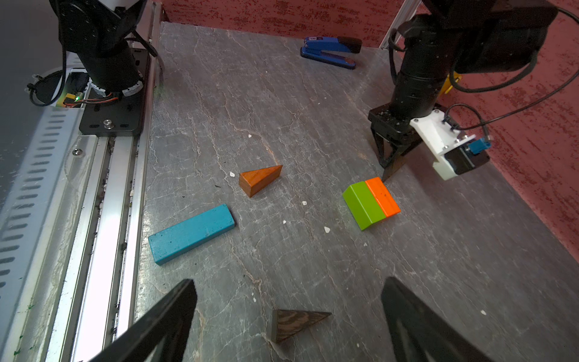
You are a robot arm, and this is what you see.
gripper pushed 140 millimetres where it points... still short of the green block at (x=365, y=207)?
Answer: yep
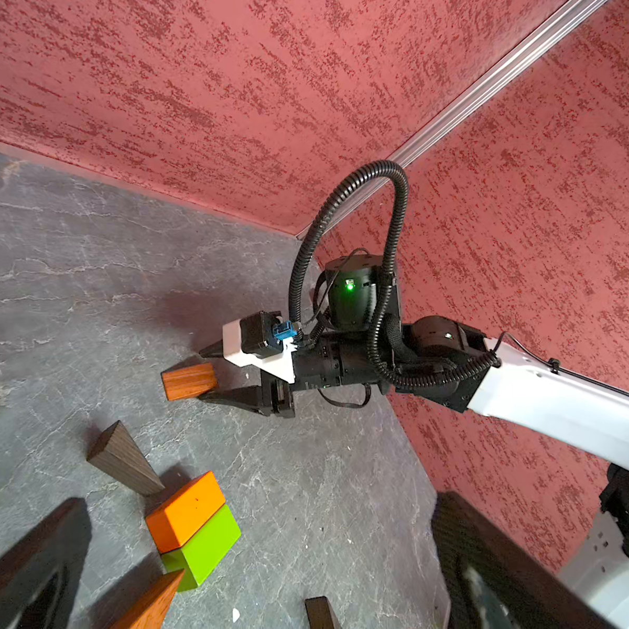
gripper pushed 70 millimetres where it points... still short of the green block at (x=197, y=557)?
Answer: yep
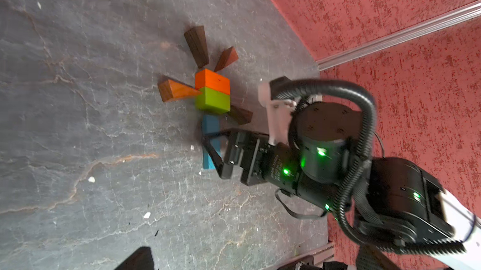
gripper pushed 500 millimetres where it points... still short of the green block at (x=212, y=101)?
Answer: nope
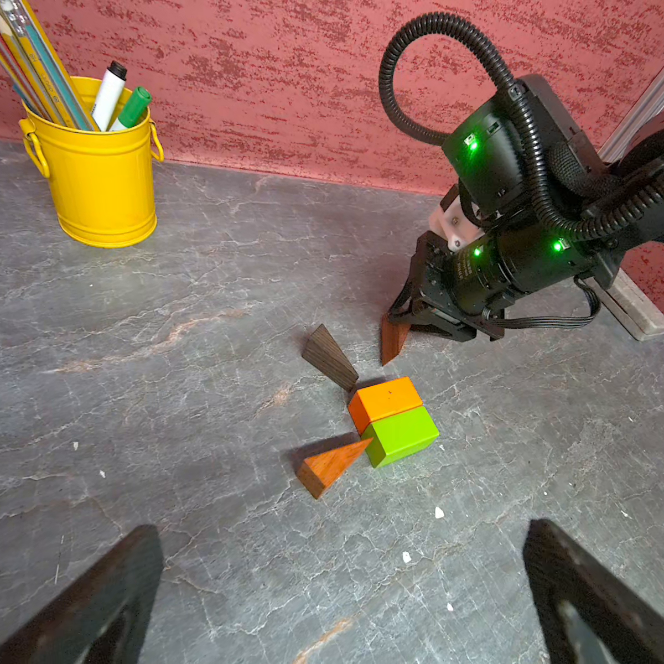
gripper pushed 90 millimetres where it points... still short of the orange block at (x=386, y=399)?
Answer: yep
